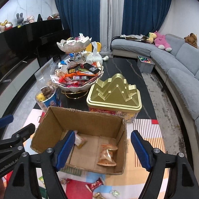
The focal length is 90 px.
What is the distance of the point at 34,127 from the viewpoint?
0.131m

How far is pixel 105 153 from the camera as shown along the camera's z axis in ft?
0.845

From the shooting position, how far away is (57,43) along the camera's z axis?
0.428 meters

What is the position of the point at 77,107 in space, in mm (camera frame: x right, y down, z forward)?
(-108, 37, 462)

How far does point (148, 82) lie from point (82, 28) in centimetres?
202.3

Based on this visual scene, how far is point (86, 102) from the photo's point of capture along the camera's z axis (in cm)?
48.3

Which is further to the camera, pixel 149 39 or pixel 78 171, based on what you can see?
pixel 149 39

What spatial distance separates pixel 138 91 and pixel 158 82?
4.043 feet

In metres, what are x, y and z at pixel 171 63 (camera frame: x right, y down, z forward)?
(0.953, -0.501, 0.933)

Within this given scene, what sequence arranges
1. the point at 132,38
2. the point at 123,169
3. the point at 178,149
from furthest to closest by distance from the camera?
the point at 132,38
the point at 178,149
the point at 123,169

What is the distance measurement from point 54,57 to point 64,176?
238.5 cm

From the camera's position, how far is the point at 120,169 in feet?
0.575

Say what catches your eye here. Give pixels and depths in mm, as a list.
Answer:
- orange biscuit bag [107, 154]: 255 mm
- cardboard box [86, 119]: 272 mm

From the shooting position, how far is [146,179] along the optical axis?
21.3 cm

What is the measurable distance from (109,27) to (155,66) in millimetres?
1485

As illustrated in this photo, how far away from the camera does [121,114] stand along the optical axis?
34.8 centimetres

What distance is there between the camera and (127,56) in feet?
5.305

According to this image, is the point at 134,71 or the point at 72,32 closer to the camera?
the point at 134,71
